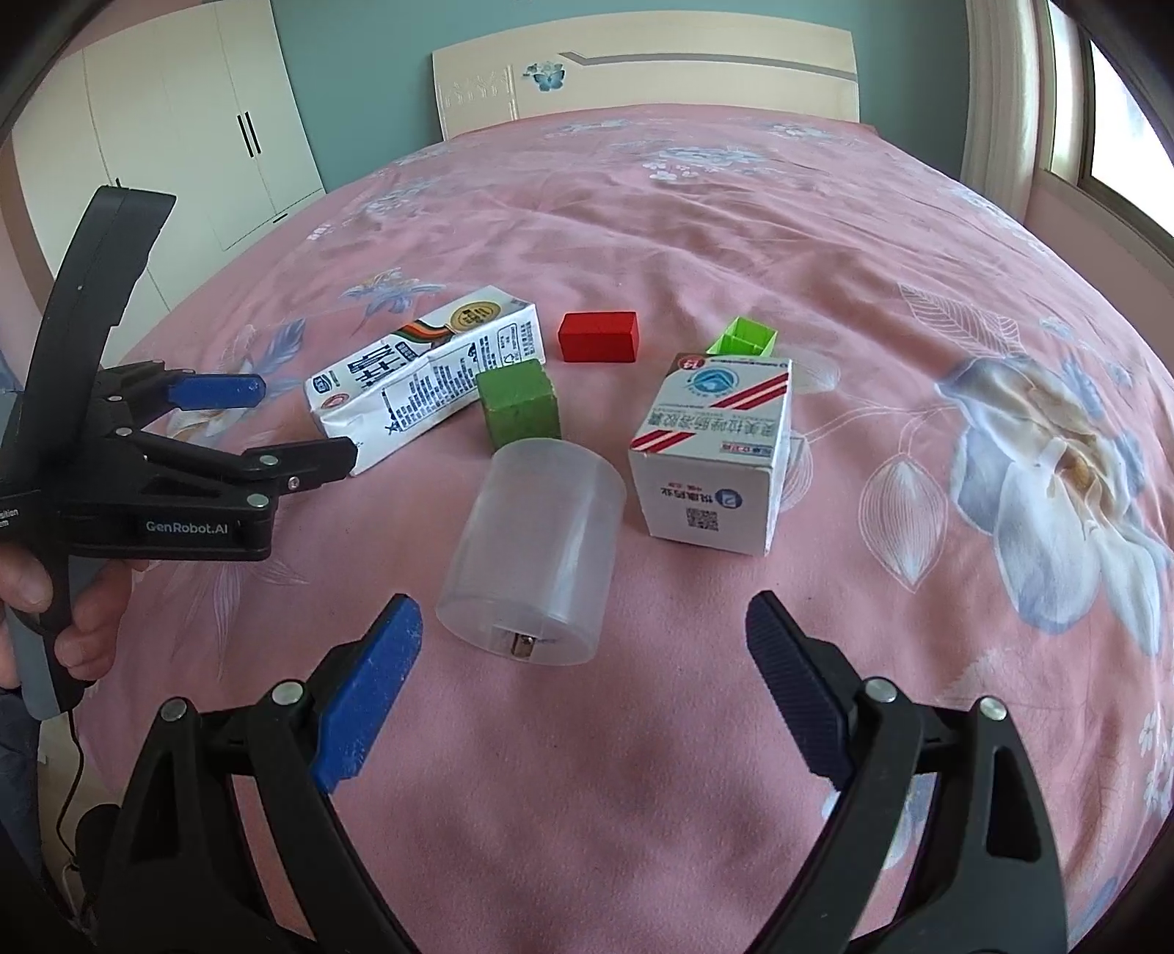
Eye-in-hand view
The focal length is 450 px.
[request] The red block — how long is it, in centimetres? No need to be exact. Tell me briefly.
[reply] I'd say 4 cm.
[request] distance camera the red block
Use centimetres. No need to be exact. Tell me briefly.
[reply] The depth is 22 cm.
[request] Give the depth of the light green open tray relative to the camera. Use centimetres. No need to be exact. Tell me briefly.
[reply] It's about 20 cm away.
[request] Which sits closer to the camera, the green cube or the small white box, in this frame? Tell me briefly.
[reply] Pretty sure it's the small white box.
